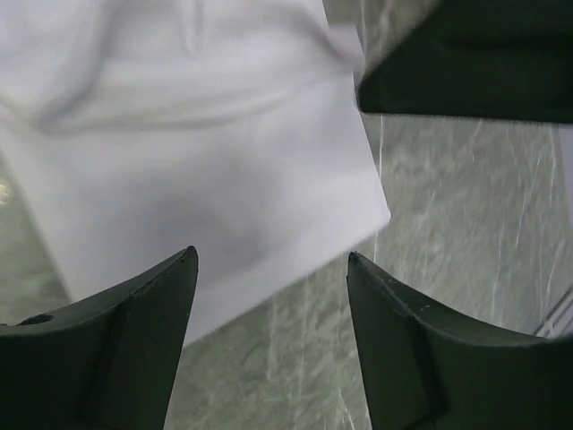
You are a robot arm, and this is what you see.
Taken left-right from the claw, the white cloth at 167,124 is located 0.065m to the left.
Measured along the approach axis, the fingertips are short of the white cloth at 167,124 by 0.093m.
